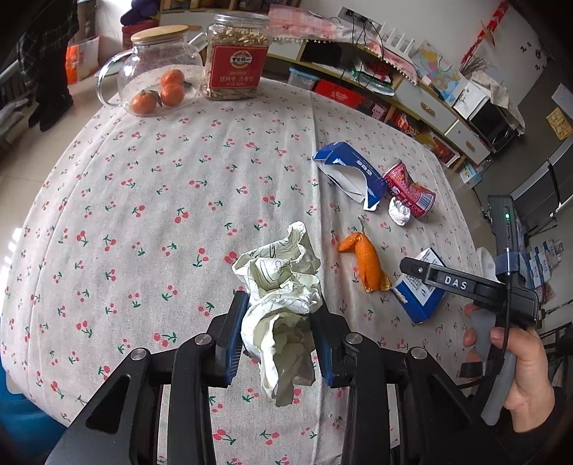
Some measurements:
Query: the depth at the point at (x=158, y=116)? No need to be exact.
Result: 0.24 m
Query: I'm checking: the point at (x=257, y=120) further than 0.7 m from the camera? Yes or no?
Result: No
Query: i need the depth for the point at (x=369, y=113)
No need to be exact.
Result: 0.84 m
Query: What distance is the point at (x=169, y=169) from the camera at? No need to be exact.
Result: 0.20 m
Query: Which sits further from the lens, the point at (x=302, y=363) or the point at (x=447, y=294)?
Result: The point at (x=447, y=294)
